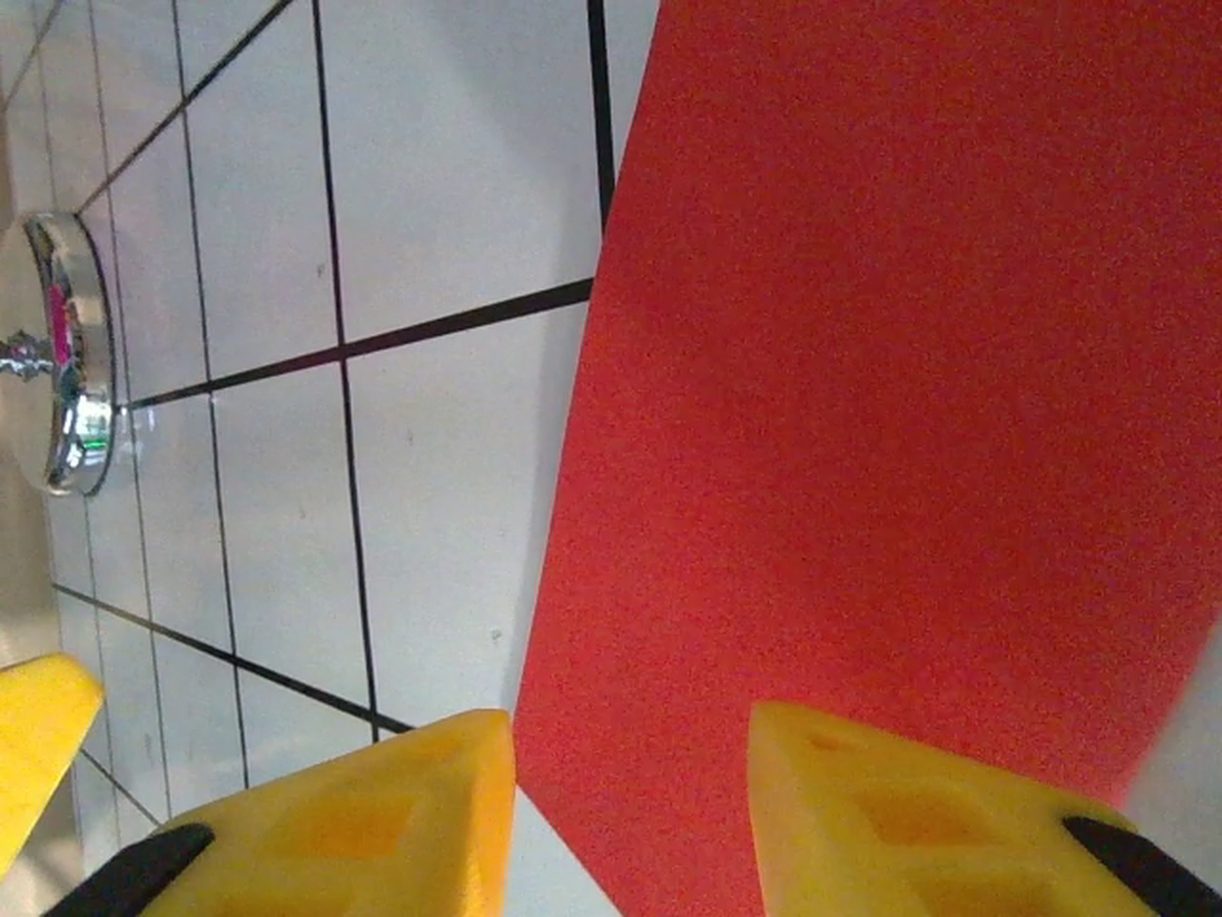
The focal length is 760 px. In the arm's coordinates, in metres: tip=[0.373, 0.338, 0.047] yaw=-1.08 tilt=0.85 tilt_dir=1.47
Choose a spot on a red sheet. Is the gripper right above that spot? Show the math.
Red sheet: pixel (892, 449)
Going straight down, the gripper lands at: (773, 680)
Offset right in the picture ~ 0.020 m
Offset up in the picture ~ 0.036 m
Picture right, in the arm's axes = (cos(yaw), sin(yaw)) = (cos(-1.08), sin(-1.08)) = (0.471, -0.882)
Picture up, in the arm's axes = (-sin(yaw), cos(yaw)) = (0.882, 0.471)
Move = offset right * picture right + offset up * picture up = 0.020 * (0.471, -0.882) + 0.036 * (0.882, 0.471) = (0.041, -0.001) m
New position = tip + move = (0.373, 0.338) + (0.041, -0.001) = (0.414, 0.337) m
Distance to move = sqrt(0.041**2 + (-0.001)**2) = 0.041 m
Lined up (within 0.02 m)? 0.041 >= 0.02, so no
